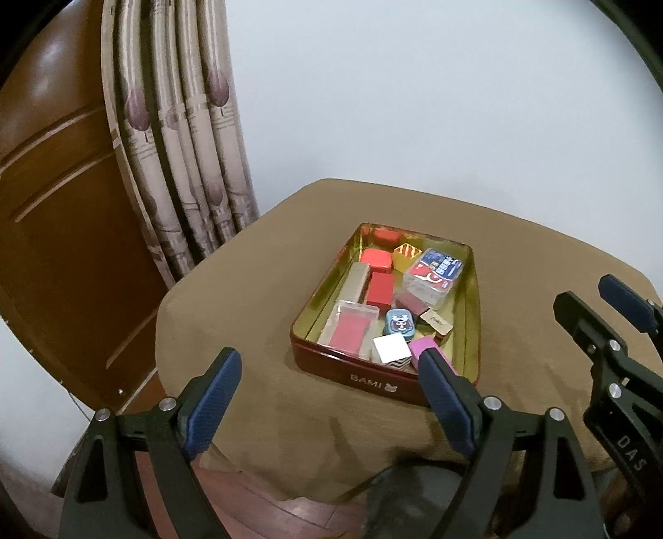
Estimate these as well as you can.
[request] Identify the one closer to the camera: the round-cornered blue tin @ (400, 323) or the white square box @ (391, 349).
[reply] The white square box.
[request] Of the spot at (452, 147) and the dark red tin tray @ (356, 375), which lies nearer to the camera?
[reply] The dark red tin tray @ (356, 375).
[request] Depth to the spot at (117, 259), please. In inches, please. Round it.
[reply] Approximately 25 inches.
[request] Give the depth of the spot at (477, 221) relative to the camera. In inches, please. Round it.
[reply] Approximately 20 inches.
[request] What distance is the blue label @ (433, 271) from the camera at, in inches? Round it.
[reply] Approximately 12 inches.
[request] Distance of the white square box @ (391, 349) relative to the spot at (117, 259), in inches? Round it.
[reply] Approximately 34 inches.
[request] Distance of the patterned curtain @ (178, 145) from the lens, in inches? Round it.
[reply] Approximately 23 inches.
[request] Tell me how far into the scene the spot at (257, 261) sits, measured from the camera. In inches, please. Round it.
[reply] Approximately 15 inches.
